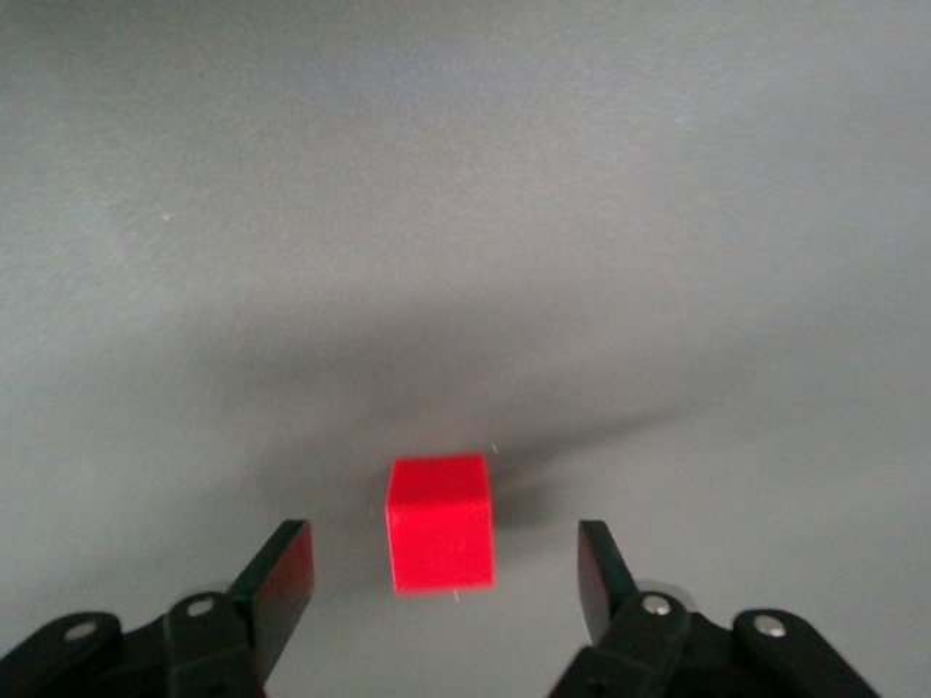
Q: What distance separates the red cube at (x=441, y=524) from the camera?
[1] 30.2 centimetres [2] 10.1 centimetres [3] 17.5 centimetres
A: [3] 17.5 centimetres
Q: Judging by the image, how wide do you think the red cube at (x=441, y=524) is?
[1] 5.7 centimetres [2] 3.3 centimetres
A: [2] 3.3 centimetres
